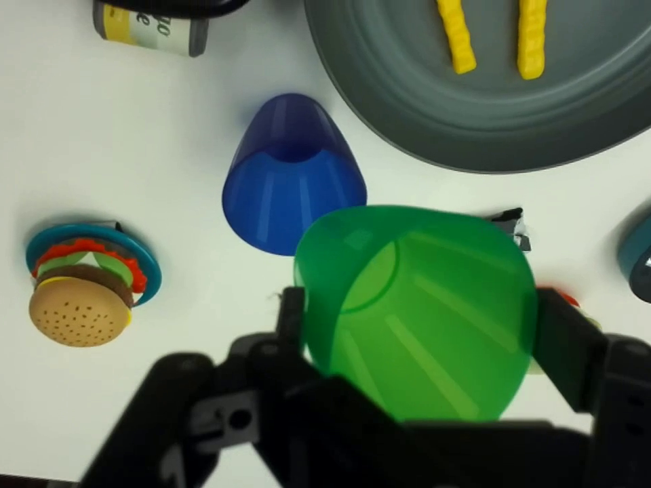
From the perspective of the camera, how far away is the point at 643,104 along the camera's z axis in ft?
0.987

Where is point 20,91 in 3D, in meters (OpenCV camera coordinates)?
(-0.184, -0.092, 0.299)

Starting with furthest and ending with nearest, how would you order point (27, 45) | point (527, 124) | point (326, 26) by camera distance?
point (527, 124), point (27, 45), point (326, 26)

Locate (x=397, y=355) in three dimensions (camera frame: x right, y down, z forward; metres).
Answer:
(0.028, 0.044, 0.197)

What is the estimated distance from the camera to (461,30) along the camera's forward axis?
27.5 cm

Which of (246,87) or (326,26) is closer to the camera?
(326,26)

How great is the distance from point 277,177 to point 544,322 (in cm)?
15.6

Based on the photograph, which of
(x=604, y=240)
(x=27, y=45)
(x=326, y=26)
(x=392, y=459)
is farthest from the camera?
(x=604, y=240)

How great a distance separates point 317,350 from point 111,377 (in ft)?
1.463

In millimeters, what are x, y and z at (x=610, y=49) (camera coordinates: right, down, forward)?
(169, -116, 298)

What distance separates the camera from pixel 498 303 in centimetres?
17.1

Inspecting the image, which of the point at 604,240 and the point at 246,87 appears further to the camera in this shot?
the point at 604,240

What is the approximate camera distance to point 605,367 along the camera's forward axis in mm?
109

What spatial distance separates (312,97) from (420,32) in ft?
0.246

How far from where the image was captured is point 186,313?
1.485 ft

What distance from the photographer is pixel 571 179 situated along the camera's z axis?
0.370 metres

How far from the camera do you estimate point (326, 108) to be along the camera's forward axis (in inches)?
12.63

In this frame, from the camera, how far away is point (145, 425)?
3.67 inches

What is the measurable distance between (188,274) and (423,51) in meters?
0.254

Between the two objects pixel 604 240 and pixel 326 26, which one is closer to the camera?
pixel 326 26

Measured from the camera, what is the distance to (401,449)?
0.259ft

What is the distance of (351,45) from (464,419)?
20.3 centimetres
